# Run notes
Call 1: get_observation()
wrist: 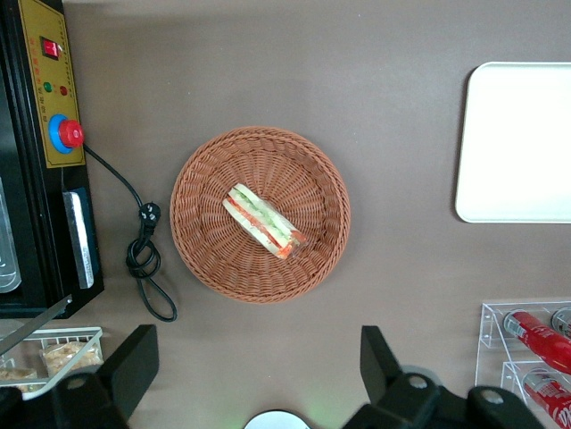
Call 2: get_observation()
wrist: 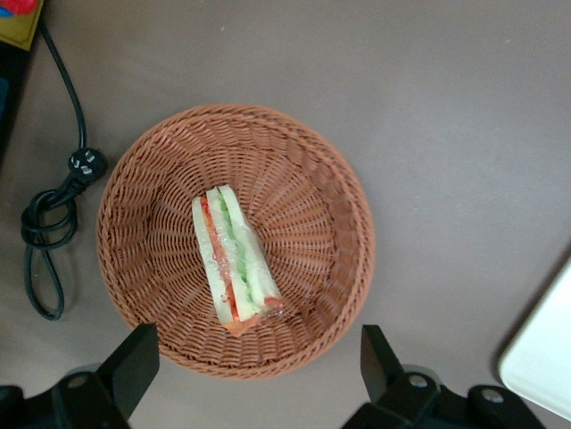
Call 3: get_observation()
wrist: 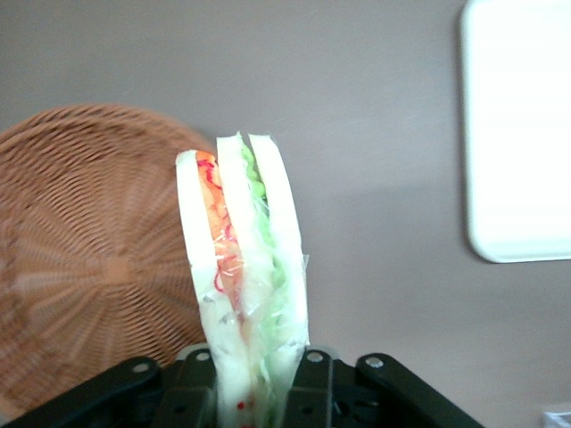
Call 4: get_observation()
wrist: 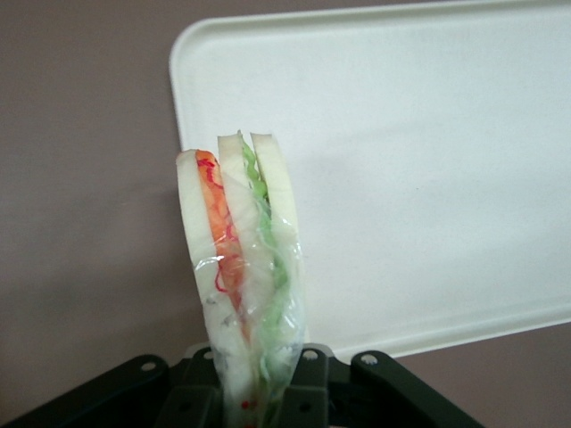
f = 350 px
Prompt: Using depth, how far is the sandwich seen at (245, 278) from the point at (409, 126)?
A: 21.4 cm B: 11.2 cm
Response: A: 21.4 cm

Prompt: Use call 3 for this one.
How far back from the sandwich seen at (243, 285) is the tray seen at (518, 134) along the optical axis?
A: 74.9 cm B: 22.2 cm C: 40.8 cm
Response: B: 22.2 cm

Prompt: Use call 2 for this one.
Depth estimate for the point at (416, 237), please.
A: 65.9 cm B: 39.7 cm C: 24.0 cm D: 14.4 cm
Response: B: 39.7 cm

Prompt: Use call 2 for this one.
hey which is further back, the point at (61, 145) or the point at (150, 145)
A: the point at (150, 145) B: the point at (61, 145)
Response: B: the point at (61, 145)

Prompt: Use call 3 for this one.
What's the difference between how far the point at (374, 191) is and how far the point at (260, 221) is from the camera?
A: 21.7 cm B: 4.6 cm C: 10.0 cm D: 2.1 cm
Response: A: 21.7 cm

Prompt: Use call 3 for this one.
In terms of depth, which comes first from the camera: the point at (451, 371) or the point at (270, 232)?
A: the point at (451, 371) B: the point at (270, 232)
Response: B: the point at (270, 232)

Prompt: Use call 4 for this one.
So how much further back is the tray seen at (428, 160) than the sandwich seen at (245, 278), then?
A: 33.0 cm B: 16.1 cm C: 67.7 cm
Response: B: 16.1 cm

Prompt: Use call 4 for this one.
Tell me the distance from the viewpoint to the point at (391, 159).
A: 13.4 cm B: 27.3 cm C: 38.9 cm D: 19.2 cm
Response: B: 27.3 cm

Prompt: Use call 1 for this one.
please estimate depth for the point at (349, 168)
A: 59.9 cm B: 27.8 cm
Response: A: 59.9 cm

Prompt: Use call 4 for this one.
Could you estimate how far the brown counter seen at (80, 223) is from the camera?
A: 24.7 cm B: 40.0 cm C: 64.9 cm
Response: A: 24.7 cm

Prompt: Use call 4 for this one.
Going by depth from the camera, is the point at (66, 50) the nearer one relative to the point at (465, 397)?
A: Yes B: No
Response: A: Yes

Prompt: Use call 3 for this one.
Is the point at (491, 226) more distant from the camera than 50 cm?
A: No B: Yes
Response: A: No

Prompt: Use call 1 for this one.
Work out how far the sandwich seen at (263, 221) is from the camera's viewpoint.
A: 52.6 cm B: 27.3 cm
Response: A: 52.6 cm

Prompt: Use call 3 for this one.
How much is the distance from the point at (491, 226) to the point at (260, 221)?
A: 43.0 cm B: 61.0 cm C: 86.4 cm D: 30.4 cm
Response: D: 30.4 cm

